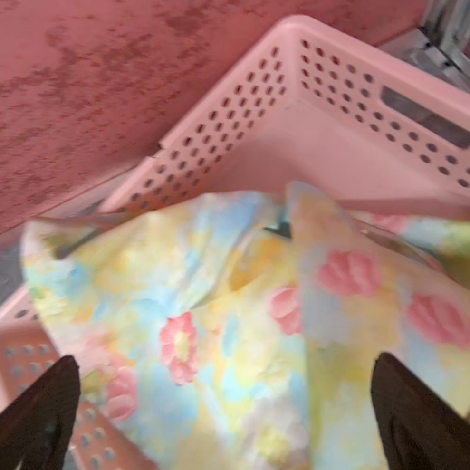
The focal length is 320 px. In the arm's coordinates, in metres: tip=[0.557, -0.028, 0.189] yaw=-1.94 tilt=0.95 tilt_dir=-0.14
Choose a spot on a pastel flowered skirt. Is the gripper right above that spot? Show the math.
Pastel flowered skirt: pixel (215, 299)
Where the gripper would land: (283, 367)
Offset right in the picture: about -0.041 m
Offset up in the picture: about 0.039 m
Picture right, in the arm's axes = (cos(yaw), sin(yaw)) = (cos(-1.94), sin(-1.94)) = (-0.361, -0.933)
Picture up, in the arm's axes = (-sin(yaw), cos(yaw)) = (0.933, -0.361)
Move = offset right * picture right + offset up * picture up = -0.041 * (-0.361, -0.933) + 0.039 * (0.933, -0.361) = (0.051, 0.024) m
Goal = tip + move = (0.557, -0.028) + (0.051, 0.024) = (0.608, -0.004) m
Length of the move = sqrt(0.051^2 + 0.024^2) = 0.056 m
Lined up (within 0.02 m)? 0.056 >= 0.02, so no
